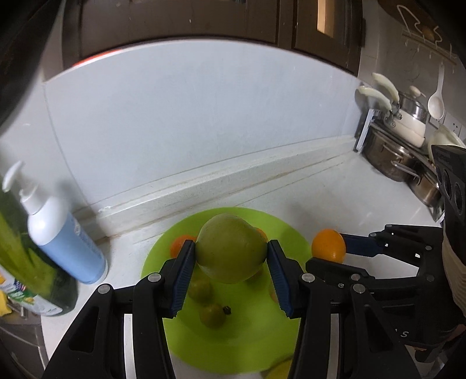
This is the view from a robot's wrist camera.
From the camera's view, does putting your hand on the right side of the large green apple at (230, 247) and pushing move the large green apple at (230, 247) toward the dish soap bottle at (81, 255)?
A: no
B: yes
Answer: B
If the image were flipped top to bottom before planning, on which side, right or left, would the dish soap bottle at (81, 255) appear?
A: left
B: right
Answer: A
